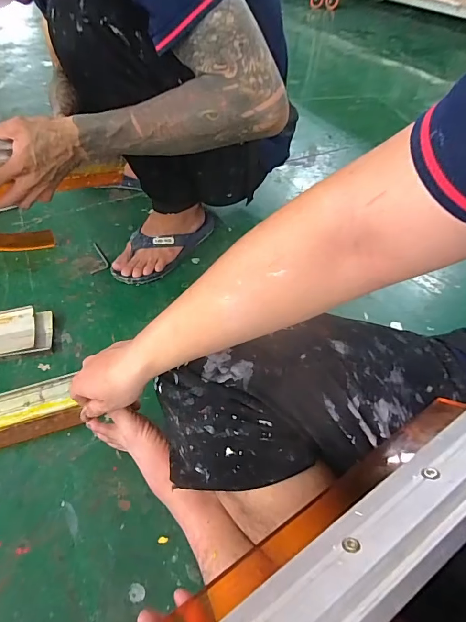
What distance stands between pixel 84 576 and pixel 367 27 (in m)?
2.753

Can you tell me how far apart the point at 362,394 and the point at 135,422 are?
262 millimetres

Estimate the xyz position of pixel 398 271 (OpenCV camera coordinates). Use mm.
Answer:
(111, -25, 305)

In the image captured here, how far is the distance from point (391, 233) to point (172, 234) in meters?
0.599

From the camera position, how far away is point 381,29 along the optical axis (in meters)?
2.263

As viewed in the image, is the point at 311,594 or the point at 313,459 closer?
the point at 311,594

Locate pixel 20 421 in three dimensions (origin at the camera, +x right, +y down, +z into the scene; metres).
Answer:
(-0.337, 0.175, 0.527)

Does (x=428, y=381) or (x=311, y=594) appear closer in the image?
(x=311, y=594)

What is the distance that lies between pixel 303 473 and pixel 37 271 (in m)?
0.701

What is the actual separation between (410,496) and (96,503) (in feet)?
1.247

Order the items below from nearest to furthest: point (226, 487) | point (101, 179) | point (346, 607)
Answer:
point (346, 607), point (226, 487), point (101, 179)

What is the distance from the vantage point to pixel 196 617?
0.258 metres

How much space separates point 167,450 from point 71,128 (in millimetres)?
463

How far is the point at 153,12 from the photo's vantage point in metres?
0.457

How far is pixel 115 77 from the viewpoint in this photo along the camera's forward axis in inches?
19.67

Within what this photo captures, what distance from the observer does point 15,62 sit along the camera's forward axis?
190.9 cm

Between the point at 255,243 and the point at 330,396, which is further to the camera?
the point at 330,396

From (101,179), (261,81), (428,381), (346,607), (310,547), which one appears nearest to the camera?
(346,607)

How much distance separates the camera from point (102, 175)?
67.9 centimetres

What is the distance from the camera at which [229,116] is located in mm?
509

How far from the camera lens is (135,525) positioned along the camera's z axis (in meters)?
0.464

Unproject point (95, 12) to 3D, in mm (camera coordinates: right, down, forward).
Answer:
(-167, -344, 443)

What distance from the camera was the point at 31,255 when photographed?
0.824 meters
